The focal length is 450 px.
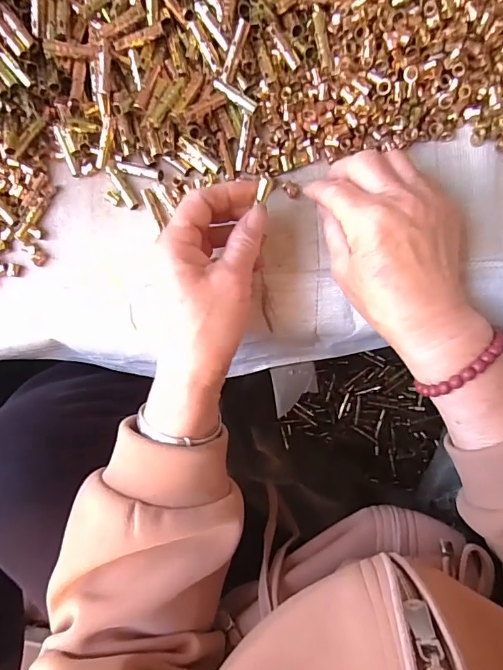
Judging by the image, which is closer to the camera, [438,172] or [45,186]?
[438,172]

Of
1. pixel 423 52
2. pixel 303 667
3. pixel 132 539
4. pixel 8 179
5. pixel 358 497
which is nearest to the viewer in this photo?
pixel 303 667

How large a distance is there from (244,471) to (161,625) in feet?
0.91

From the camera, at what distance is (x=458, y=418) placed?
0.28 metres

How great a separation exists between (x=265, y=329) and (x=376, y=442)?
14.53 inches

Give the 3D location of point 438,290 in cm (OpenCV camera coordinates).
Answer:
(11.1, -2.7, 26.6)

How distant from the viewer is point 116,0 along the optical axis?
32.7 cm

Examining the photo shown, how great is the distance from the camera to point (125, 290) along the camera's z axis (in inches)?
13.70

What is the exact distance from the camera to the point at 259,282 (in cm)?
33.5

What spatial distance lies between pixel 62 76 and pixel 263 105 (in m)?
0.16

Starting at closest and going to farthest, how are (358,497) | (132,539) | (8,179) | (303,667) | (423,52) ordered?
(303,667) → (132,539) → (423,52) → (8,179) → (358,497)

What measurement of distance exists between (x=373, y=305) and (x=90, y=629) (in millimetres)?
251

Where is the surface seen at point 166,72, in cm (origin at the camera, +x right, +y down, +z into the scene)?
(-6.4, -19.8, 33.9)

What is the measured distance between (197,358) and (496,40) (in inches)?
11.19

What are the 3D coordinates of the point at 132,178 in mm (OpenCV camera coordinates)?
(-94, -124, 354)

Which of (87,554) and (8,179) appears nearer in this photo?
(87,554)

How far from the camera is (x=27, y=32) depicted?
329mm

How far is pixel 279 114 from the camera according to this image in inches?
12.98

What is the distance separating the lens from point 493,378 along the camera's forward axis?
0.879 ft

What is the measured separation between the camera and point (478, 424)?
0.27 meters

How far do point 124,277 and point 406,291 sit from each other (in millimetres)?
209

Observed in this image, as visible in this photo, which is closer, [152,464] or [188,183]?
[152,464]

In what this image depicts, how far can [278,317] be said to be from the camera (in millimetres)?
341
